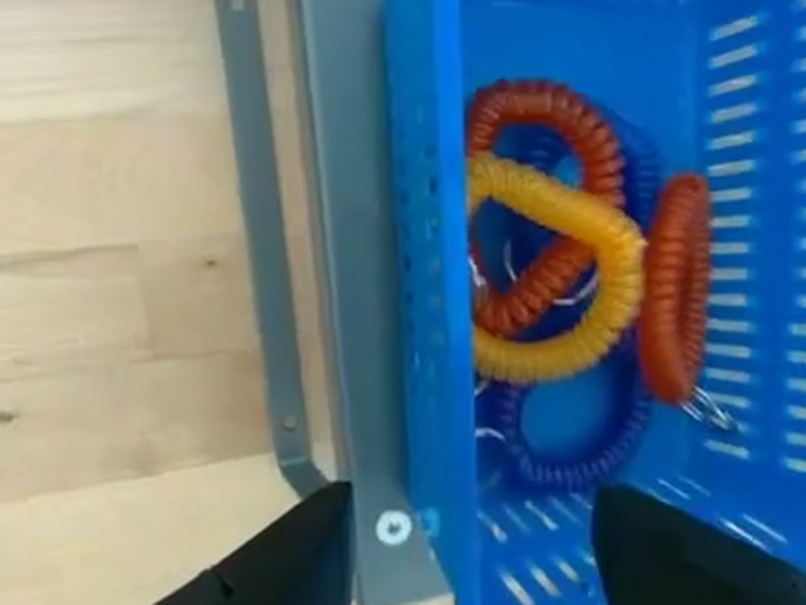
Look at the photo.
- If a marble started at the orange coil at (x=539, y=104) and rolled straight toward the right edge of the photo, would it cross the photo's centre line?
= no
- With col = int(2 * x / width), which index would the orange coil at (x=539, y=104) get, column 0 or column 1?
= column 1
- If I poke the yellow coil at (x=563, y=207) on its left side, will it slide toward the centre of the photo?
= no
